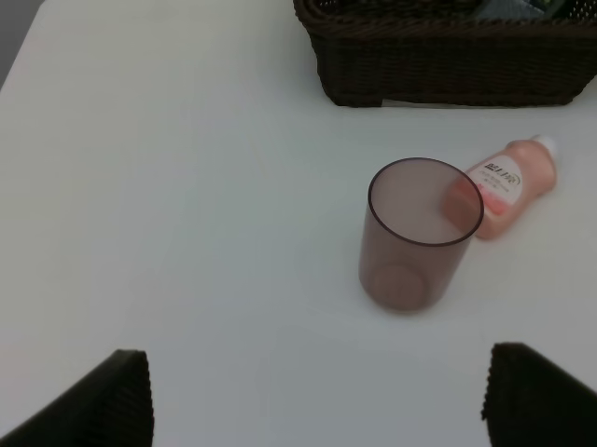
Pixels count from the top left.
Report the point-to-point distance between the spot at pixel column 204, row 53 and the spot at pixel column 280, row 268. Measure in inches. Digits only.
10.7
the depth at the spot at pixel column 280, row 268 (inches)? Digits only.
16.3
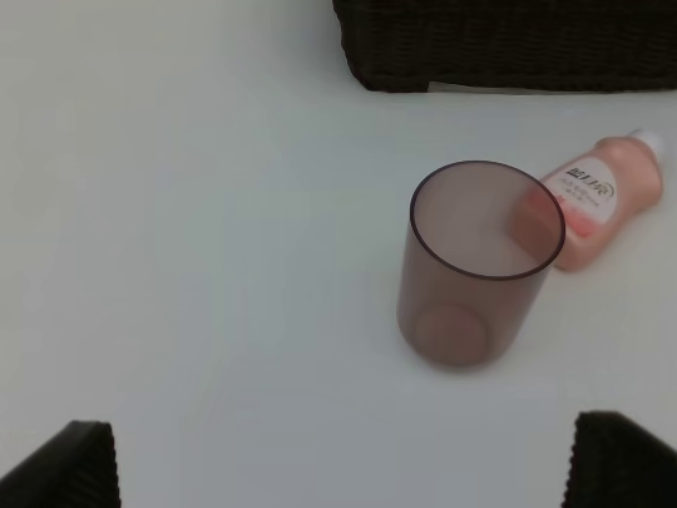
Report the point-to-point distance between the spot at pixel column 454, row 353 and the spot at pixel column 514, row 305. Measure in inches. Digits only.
2.1
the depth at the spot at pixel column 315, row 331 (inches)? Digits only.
16.0
